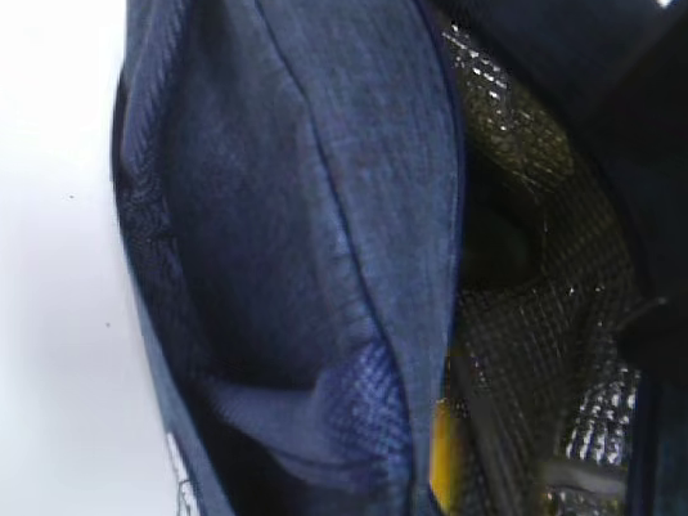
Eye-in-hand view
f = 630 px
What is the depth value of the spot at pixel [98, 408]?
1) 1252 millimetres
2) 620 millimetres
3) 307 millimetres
3)

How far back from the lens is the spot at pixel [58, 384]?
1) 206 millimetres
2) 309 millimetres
2)

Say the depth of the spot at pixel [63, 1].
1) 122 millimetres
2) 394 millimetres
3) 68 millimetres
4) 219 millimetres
2)

